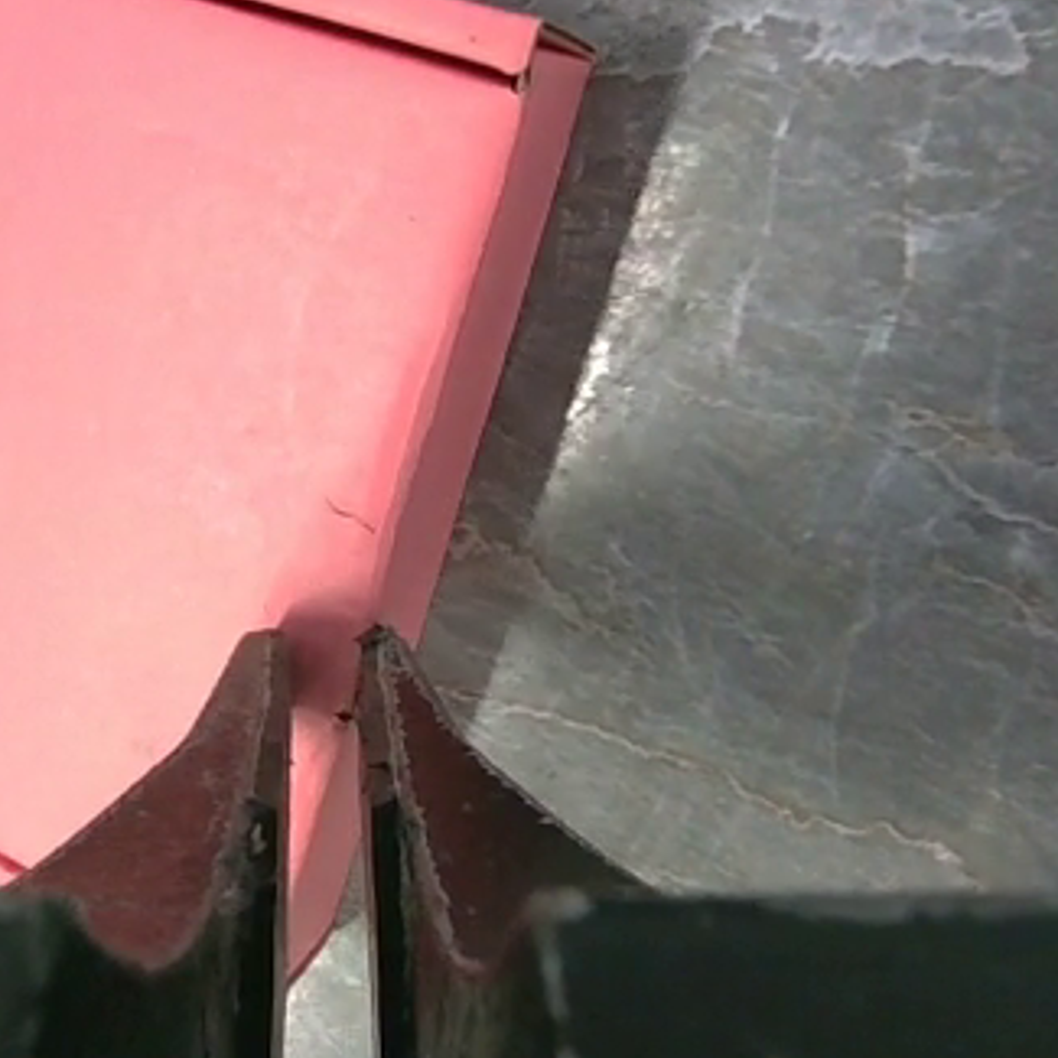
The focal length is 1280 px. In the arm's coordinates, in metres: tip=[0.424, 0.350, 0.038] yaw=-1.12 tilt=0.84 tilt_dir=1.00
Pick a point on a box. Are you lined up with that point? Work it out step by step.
Box: at (206, 213)
Spot straight below the gripper: (323, 665)
Error right in the image ≈ -0.012 m
Error up in the image ≈ 0.051 m
Image right, in the arm's axes = (cos(yaw), sin(yaw)) = (cos(-1.12), sin(-1.12)) = (0.436, -0.900)
Image up, in the arm's axes = (-sin(yaw), cos(yaw)) = (0.900, 0.436)
Move = error right * image right + error up * image up = -0.012 * (0.436, -0.900) + 0.051 * (0.900, 0.436) = (0.041, 0.033) m
Target = tip + move = (0.424, 0.350) + (0.041, 0.033) = (0.465, 0.383) m
Length of the move = sqrt(0.041^2 + 0.033^2) = 0.053 m
Lined up (within 0.02 m)? 0.053 >= 0.02, so no
